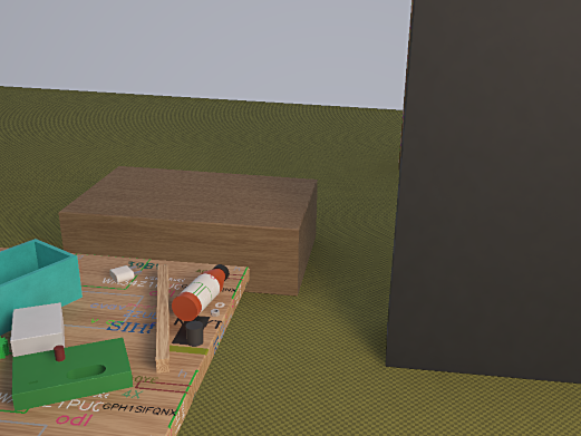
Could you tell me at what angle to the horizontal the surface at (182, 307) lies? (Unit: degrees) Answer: 90
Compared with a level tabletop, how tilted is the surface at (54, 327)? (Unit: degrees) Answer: 1
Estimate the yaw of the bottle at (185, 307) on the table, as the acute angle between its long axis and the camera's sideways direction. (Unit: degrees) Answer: 70
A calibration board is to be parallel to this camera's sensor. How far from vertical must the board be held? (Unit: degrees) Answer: 22
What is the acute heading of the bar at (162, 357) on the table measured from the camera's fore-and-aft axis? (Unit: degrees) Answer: 10
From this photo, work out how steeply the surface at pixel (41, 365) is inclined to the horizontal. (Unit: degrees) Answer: 0
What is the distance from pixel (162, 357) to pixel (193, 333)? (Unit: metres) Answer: 0.07
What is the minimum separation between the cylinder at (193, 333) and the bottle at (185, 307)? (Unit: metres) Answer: 0.04
